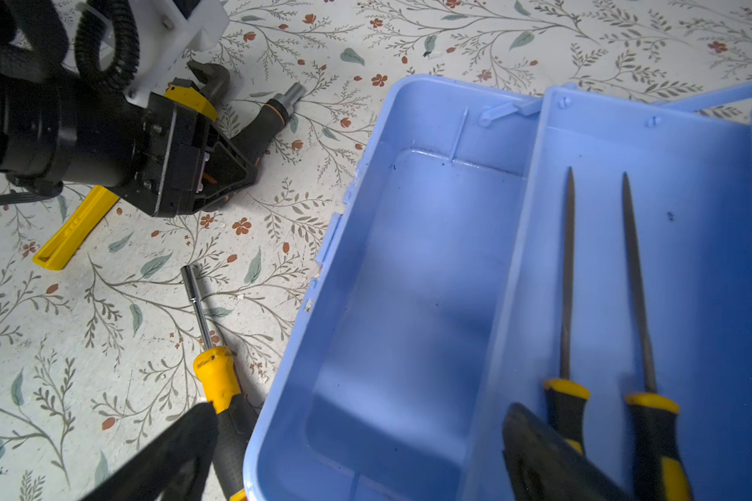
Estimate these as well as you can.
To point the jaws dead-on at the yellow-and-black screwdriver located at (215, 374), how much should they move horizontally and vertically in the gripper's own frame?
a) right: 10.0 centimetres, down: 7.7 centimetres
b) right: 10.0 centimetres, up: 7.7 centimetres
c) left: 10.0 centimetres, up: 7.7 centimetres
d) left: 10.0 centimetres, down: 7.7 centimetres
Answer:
d
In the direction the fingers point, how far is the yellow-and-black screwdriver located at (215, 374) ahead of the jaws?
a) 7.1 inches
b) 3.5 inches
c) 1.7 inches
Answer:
b
